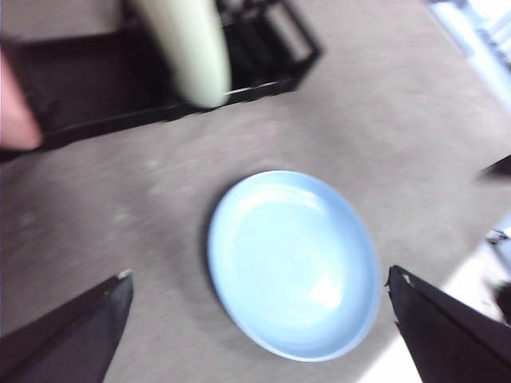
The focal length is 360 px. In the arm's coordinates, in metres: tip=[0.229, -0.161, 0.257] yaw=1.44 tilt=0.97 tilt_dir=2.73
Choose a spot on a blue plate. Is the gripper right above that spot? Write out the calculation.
Blue plate: pixel (295, 267)
Where the gripper would land: (157, 364)
Error right in the picture ≈ 0.132 m
Error up in the picture ≈ 0.101 m
Picture right, in the arm's axes = (cos(yaw), sin(yaw)) = (cos(1.44), sin(1.44)) = (0.130, 0.991)
Picture up, in the arm's axes = (-sin(yaw), cos(yaw)) = (-0.991, 0.130)
Move = error right × picture right + error up × picture up = 0.132 × (0.130, 0.991) + 0.101 × (-0.991, 0.130) = (-0.083, 0.144) m
Goal = tip + move = (0.229, -0.161) + (-0.083, 0.144) = (0.146, -0.017) m
Length of the move = √((-0.083)² + 0.144²) = 0.166 m
Lined up (within 0.02 m)? 0.166 ≥ 0.02, so no
